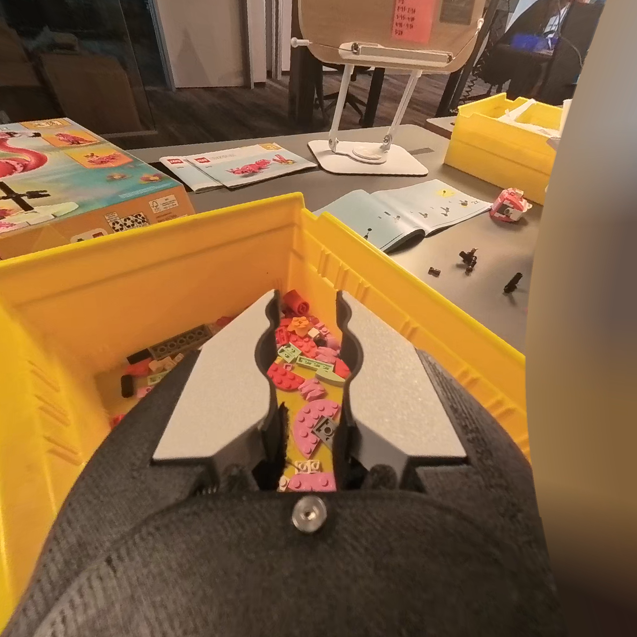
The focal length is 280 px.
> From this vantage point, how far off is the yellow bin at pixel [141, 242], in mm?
181 mm
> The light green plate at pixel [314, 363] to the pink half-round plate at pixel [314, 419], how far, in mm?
48 mm
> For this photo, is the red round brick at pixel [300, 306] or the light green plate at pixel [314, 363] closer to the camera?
the light green plate
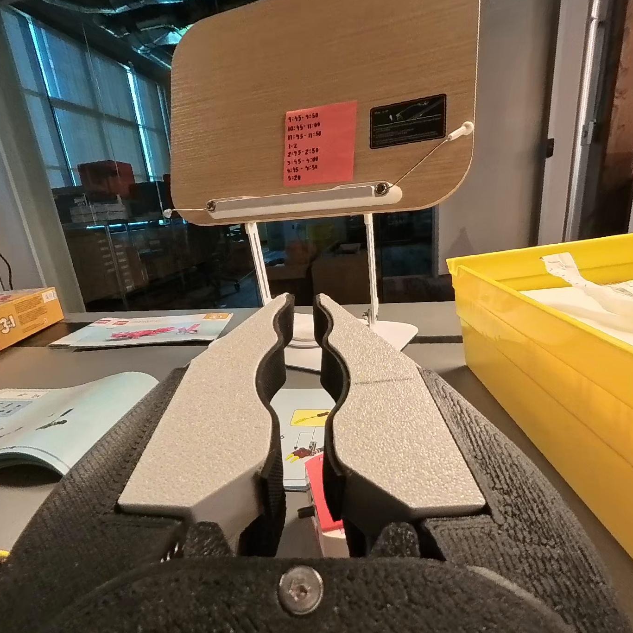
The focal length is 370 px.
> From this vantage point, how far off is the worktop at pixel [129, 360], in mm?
439 mm
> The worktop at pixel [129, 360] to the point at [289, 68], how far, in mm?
372 mm
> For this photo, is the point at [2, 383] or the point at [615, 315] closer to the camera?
the point at [615, 315]
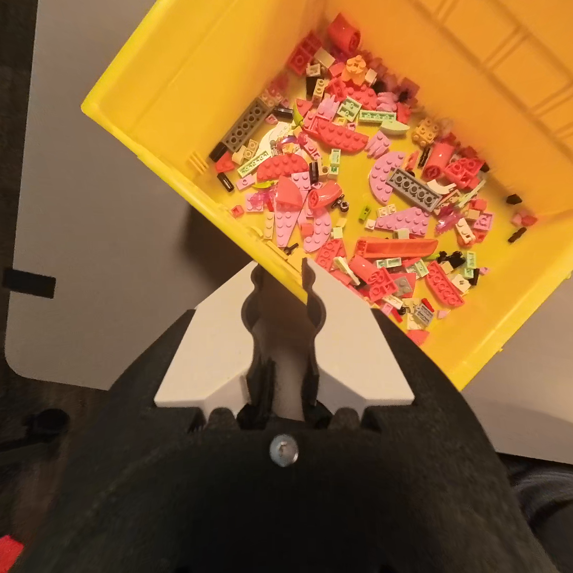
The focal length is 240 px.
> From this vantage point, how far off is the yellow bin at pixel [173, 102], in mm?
150 mm
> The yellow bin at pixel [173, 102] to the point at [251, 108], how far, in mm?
81 mm
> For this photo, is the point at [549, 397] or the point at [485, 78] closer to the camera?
the point at [485, 78]
